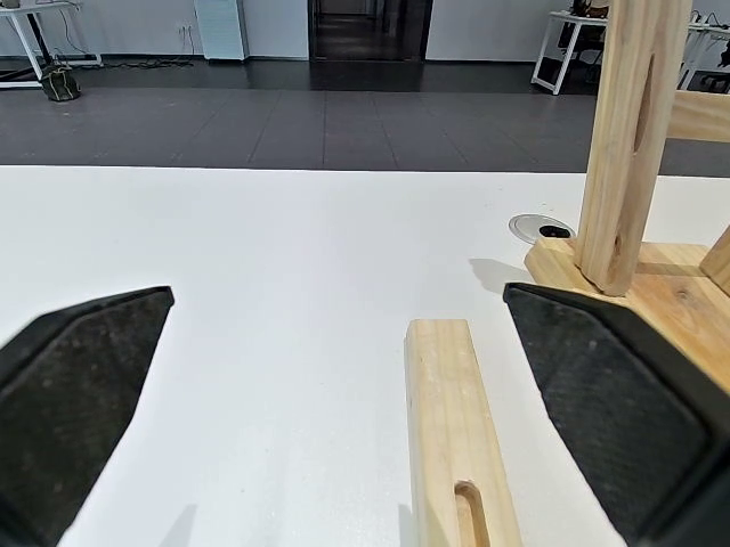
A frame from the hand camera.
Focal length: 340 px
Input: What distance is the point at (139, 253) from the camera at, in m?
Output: The point at (139, 253) sits about 0.316 m away.
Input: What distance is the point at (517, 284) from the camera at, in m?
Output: The point at (517, 284) sits about 0.093 m away.
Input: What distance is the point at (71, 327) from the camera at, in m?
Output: The point at (71, 327) sits about 0.063 m away.
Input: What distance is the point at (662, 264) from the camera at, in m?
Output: The point at (662, 264) sits about 0.288 m away.
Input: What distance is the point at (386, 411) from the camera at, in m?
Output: The point at (386, 411) sits about 0.198 m away.
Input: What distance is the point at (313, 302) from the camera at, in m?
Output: The point at (313, 302) sits about 0.268 m away.
